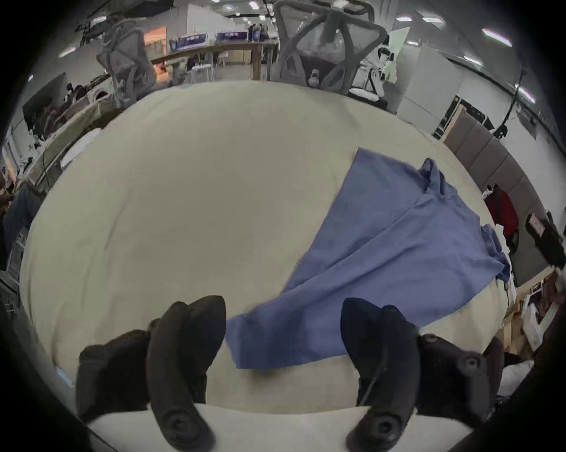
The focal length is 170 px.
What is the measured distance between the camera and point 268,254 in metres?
0.170

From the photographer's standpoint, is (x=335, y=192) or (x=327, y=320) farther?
(x=335, y=192)

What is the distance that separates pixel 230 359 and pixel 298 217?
0.167m

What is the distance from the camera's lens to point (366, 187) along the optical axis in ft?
0.809

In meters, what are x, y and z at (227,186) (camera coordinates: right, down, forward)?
(-0.075, -0.054, 0.214)

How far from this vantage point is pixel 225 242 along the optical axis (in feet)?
0.558

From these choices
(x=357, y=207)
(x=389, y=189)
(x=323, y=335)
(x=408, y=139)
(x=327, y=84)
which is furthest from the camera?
(x=327, y=84)

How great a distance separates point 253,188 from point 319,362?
0.215 meters

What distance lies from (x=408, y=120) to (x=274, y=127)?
335.0 centimetres

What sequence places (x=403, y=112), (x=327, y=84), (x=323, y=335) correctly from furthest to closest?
(x=403, y=112) → (x=327, y=84) → (x=323, y=335)

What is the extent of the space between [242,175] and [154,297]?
191mm

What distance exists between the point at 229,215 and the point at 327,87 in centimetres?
96.0

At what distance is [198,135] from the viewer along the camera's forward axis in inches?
11.15

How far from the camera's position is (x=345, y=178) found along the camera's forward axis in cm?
25.5

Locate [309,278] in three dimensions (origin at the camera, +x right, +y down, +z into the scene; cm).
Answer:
(2.6, 5.1, 15.8)

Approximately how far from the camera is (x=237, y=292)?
144mm

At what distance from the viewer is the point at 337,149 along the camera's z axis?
1.023 feet

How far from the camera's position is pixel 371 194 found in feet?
0.785

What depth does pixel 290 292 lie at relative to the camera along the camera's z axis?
0.146 m

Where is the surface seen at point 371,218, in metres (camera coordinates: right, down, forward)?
(0.120, -0.010, 0.208)

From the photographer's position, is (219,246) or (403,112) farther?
(403,112)

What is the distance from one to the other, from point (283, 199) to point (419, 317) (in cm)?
23.5

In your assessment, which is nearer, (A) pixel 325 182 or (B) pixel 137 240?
(B) pixel 137 240
